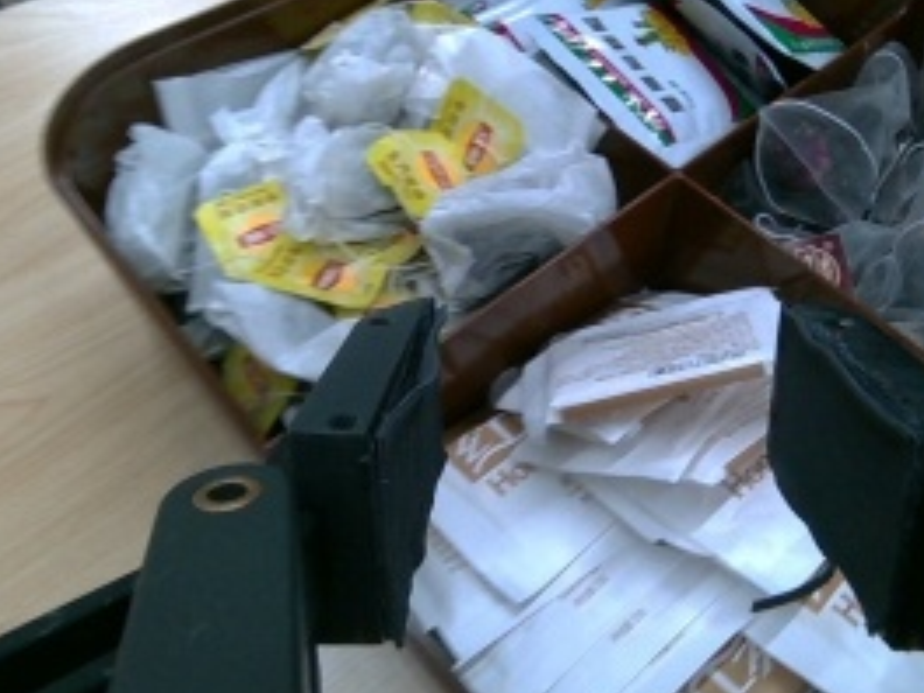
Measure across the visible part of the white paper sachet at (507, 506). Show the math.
Real size ≈ 2.6 cm
Endpoints: (462, 553), (541, 473)
Size in pixels = √((541 - 462)² + (553 - 473)²) = 112 px
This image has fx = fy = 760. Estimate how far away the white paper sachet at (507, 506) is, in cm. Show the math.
Distance from the camera = focal length × real size / size in pixels = 760 × 2.6 / 112 = 17.6 cm
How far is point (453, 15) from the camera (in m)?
0.232
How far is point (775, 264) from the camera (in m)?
0.196
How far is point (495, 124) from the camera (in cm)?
21.4
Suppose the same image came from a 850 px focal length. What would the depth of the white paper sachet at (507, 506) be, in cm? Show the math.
Distance from the camera = focal length × real size / size in pixels = 850 × 2.6 / 112 = 19.7 cm
